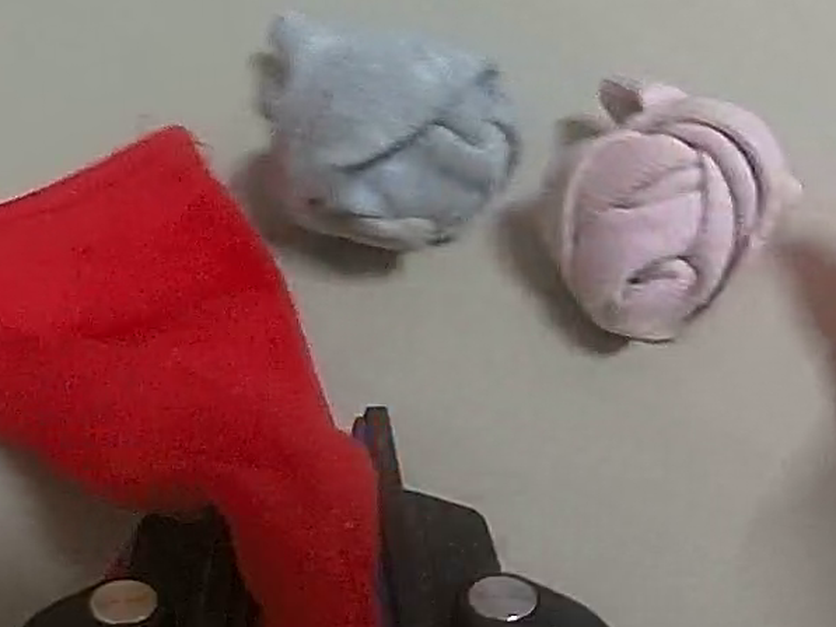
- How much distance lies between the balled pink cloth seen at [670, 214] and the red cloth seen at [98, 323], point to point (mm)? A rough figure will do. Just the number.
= 104
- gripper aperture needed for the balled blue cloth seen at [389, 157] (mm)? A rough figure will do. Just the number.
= 49
